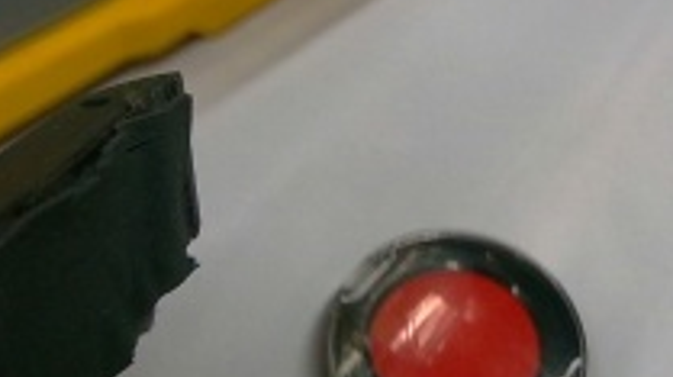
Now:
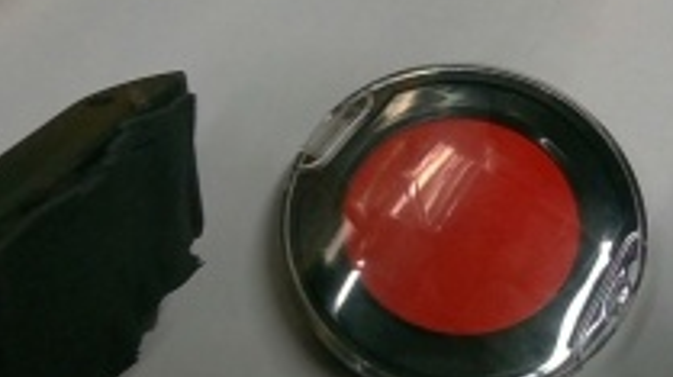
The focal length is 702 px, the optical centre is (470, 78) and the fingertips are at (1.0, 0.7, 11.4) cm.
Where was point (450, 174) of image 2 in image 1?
[449, 309]
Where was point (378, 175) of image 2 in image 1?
[397, 307]
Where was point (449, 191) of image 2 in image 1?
[448, 321]
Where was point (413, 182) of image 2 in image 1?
[422, 313]
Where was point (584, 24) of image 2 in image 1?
[549, 206]
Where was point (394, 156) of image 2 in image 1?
[409, 294]
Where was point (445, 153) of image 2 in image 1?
[445, 294]
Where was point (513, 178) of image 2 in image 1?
[493, 315]
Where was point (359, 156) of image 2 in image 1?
[383, 293]
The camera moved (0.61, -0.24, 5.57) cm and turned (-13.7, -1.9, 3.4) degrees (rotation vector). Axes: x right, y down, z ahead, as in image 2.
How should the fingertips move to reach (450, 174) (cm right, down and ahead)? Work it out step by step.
Match in image 1: (449, 309)
Lens distortion: small
Corrected for the turn = (449, 309) rotated by (13.7, 1.9, -3.4) degrees = (481, 134)
Disparity in y = 134 - 174 = -40 px
Pixels from centre = 134 - 78 = 56 px
Depth = (focal length × move down - pixels from centre × move ahead) / disparity = (702 × (-0.24) - 56 × 5.57) / (-40) = (-168.48 - 311.92) / (-40) = -480.4 / (-40) = 12.0 cm
Right of the camera = (x - centre x) × depth / focal length = (450 - 470) × 12.0 / 702 = -0.3 cm
Down from the camera = (y - centre y) × depth / focal length = (174 - 78) × 12.0 / 702 = 1.6 cm
From the fingertips = (right, down, depth) - fingertips = (-0.3, 1.6, 12.0) - (1.0, 0.7, 11.4) = (-1.3, 0.9, 0.6) cm
Between the fingers? maybe
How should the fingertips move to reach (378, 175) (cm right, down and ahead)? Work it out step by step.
Match in image 1: (397, 307)
Lens distortion: small
Corrected for the turn = (397, 307) rotated by (13.7, 1.9, -3.4) degrees = (432, 134)
Disparity in x = 432 - 378 = 54 px
Pixels from centre = 432 - 470 = -38 px
Depth = (focal length × move right - pixels from centre × move ahead) / disparity = (702 × 0.61 - (-38) × 5.57) / 54 = (428.22 - (-211.66)) / 54 = 639.88 / 54 = 11.8 cm
Right of the camera = (x - centre x) × depth / focal length = (378 - 470) × 11.8 / 702 = -1.5 cm
Down from the camera = (y - centre y) × depth / focal length = (175 - 78) × 11.8 / 702 = 1.6 cm
From the fingertips = (right, down, depth) - fingertips = (-1.5, 1.6, 11.8) - (1.0, 0.7, 11.4) = (-2.5, 0.9, 0.4) cm
Between the fingers? maybe
